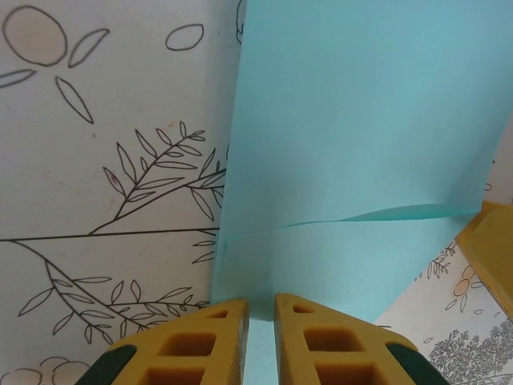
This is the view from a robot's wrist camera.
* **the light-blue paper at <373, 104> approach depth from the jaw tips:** 18 millimeters
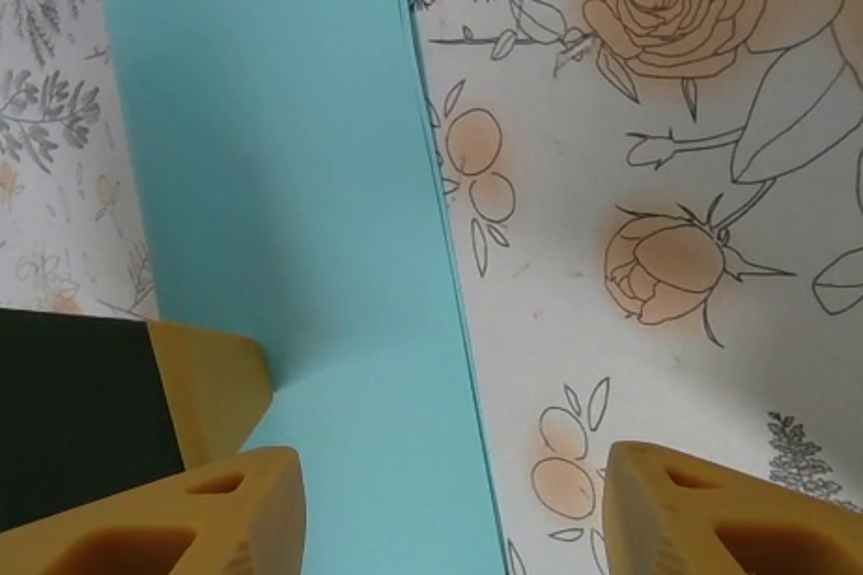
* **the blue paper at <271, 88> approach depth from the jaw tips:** 91 millimeters
